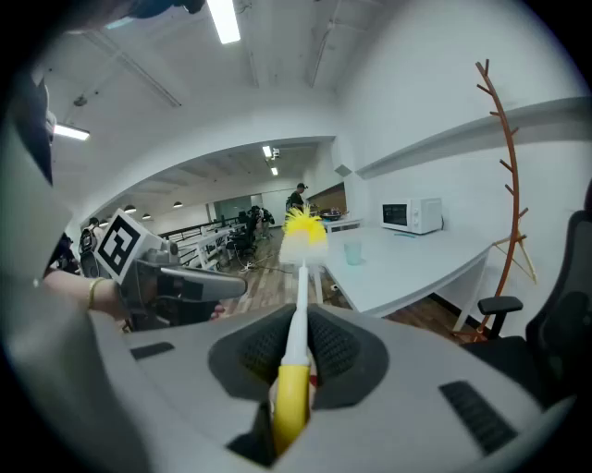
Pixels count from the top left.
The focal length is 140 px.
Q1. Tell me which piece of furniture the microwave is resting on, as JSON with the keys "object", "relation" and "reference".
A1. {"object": "microwave", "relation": "on", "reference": "white table"}

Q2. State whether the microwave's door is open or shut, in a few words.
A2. Shut.

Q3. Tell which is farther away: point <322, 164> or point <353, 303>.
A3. Point <322, 164>.

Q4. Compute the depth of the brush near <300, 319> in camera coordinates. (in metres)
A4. ~0.10 m.

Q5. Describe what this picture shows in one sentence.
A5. A gripper holds a brush with a yellow and white handle and yellow and white bristles in an office-like room, with a white table carrying a microwave and a cup, a coat rack and people in the background.

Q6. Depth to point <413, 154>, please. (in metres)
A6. ~1.02 m.

